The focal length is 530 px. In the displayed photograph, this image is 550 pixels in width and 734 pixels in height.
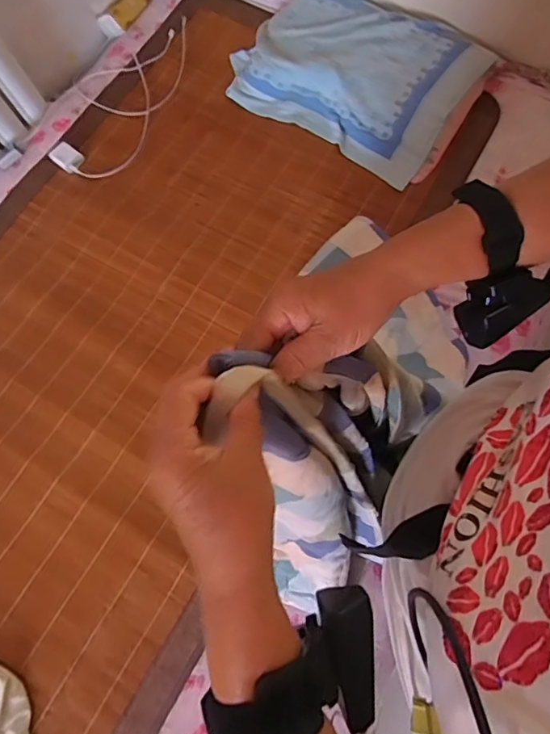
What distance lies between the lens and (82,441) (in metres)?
0.987

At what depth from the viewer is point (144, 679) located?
2.815 ft

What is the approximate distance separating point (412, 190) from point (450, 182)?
77mm

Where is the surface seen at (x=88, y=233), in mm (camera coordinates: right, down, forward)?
(-397, -290, 1145)

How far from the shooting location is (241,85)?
3.876ft

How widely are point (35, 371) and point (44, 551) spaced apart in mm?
319

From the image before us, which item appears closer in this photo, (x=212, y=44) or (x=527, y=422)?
(x=527, y=422)

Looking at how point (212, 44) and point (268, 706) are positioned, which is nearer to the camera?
point (268, 706)

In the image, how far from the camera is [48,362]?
1053 mm

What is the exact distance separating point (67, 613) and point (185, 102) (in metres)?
1.038

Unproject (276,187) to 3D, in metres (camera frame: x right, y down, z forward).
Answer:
(0.004, -0.390, 1.111)

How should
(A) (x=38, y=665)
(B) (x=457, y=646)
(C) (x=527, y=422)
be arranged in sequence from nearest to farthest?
(B) (x=457, y=646)
(C) (x=527, y=422)
(A) (x=38, y=665)

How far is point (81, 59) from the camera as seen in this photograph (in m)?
1.345

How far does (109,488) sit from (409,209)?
2.484 feet

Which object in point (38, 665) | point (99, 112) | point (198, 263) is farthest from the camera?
point (99, 112)

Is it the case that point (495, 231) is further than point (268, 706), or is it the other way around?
point (495, 231)

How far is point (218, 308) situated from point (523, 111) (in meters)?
0.777

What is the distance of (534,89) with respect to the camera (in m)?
1.036

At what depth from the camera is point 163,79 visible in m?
1.228

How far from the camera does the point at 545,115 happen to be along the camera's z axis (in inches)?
40.66

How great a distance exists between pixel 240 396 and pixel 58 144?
3.611 feet

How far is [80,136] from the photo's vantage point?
1.187 meters

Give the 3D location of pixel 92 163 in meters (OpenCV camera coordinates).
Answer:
(-0.404, -0.456, 1.170)
